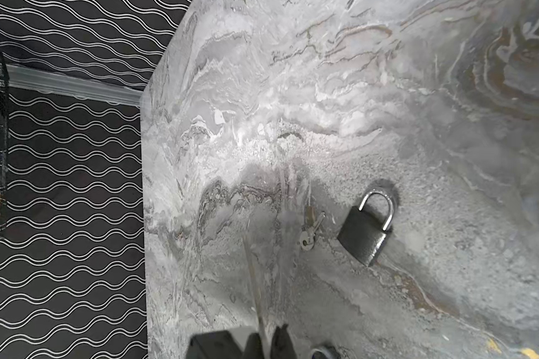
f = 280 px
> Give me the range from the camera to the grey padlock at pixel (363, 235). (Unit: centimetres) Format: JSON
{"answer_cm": 19.5}
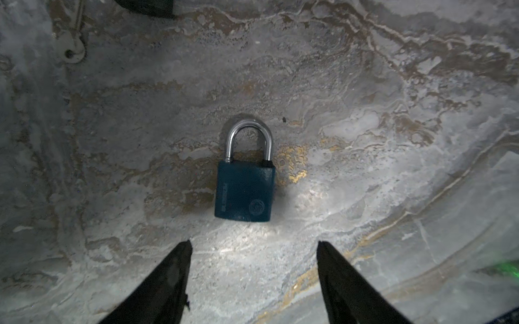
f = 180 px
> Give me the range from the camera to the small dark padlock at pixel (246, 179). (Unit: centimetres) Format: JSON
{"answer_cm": 11.4}
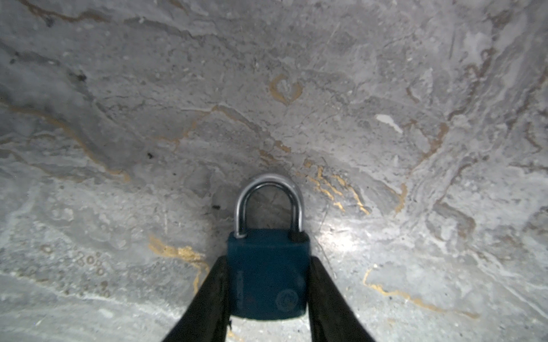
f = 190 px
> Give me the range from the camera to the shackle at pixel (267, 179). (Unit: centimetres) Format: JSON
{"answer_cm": 8.7}
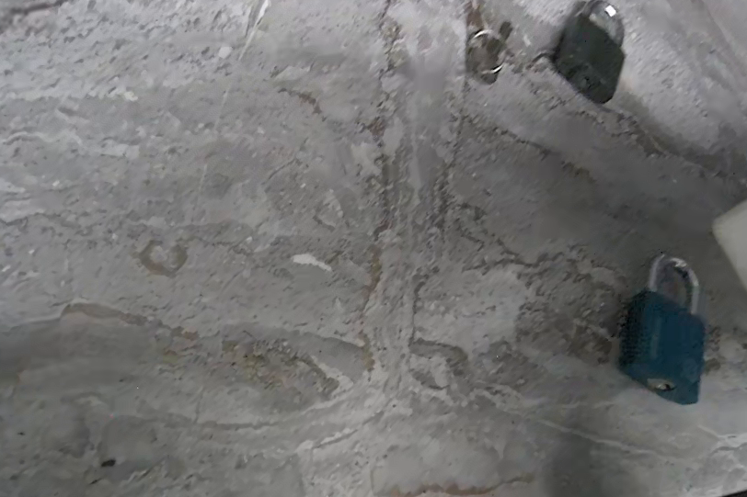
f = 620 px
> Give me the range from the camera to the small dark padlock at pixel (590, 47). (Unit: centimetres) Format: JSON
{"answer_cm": 29.0}
